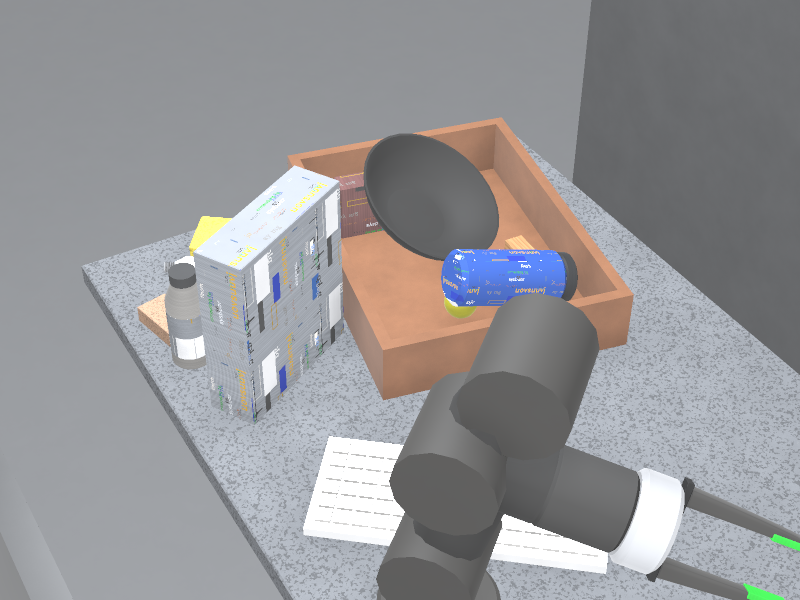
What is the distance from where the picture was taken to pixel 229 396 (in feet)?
4.75

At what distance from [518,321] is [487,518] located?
15.3cm

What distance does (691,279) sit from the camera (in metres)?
1.88

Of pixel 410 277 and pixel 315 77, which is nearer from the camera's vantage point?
pixel 410 277

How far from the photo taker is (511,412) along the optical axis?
98.7 cm

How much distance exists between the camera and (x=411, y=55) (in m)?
3.52

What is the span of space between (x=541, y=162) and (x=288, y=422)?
1.983 ft

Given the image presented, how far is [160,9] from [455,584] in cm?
288.1

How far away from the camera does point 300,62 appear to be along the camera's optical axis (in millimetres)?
3492

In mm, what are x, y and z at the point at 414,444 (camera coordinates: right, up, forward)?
(11, -110, 1013)

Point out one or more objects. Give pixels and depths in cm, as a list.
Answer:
- bowl (429, 196): 168.6 cm
- jar (506, 275): 151.9 cm

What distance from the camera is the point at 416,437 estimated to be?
40.20 inches

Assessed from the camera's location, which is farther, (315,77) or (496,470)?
(315,77)

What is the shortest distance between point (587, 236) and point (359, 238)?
0.984 ft

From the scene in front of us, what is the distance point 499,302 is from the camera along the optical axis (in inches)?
60.41

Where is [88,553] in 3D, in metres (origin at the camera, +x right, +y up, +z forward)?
(-0.521, -0.424, 2.223)

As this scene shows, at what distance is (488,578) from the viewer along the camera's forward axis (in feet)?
4.10

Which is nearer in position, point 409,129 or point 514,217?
point 514,217
